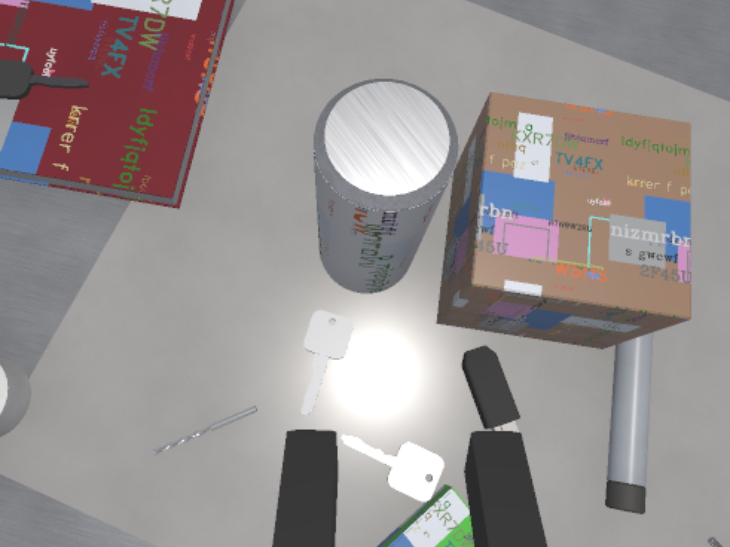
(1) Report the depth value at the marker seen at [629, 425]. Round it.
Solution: It's about 31cm away.
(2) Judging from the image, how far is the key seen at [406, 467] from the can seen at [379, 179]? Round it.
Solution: Around 17cm, point to point.
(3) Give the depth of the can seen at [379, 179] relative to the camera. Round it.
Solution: I'd say 21cm.
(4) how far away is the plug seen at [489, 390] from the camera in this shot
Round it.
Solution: It's roughly 32cm from the lens.
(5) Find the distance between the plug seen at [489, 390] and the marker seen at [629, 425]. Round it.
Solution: It comes to 7cm.
